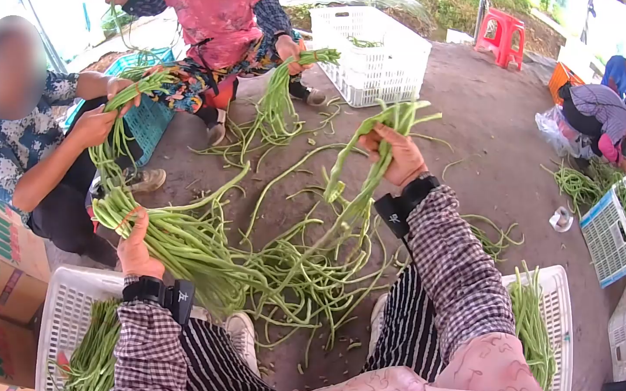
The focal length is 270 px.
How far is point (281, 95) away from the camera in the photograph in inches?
32.71

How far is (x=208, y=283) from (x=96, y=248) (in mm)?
573

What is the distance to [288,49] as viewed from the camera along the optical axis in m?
0.68

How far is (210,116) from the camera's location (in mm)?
1055

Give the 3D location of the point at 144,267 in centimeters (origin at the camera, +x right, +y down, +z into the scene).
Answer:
(-23.3, 10.0, 31.1)

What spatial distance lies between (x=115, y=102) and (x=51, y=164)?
232 mm

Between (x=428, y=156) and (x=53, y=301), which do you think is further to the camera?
(x=428, y=156)

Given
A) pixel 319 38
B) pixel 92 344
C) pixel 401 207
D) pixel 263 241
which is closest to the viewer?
pixel 401 207

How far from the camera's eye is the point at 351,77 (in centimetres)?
108.4

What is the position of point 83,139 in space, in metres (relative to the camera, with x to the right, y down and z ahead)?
(-0.537, -0.147, 0.453)

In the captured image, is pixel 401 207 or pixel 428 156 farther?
pixel 428 156

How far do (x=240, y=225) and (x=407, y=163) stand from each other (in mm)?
624

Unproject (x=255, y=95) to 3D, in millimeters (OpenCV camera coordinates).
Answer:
(-277, -503, 1258)

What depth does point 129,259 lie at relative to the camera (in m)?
0.30

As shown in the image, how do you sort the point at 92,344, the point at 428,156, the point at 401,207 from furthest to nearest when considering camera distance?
the point at 428,156
the point at 92,344
the point at 401,207

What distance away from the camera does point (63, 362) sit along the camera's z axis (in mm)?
382

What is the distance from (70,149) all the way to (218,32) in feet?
2.42

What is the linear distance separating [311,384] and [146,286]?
526 millimetres

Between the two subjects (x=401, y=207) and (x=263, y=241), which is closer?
(x=401, y=207)

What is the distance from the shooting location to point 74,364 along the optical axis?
1.301 feet

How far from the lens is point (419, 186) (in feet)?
1.24

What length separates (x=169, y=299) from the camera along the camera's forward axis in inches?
12.19

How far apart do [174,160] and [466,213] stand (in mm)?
1170
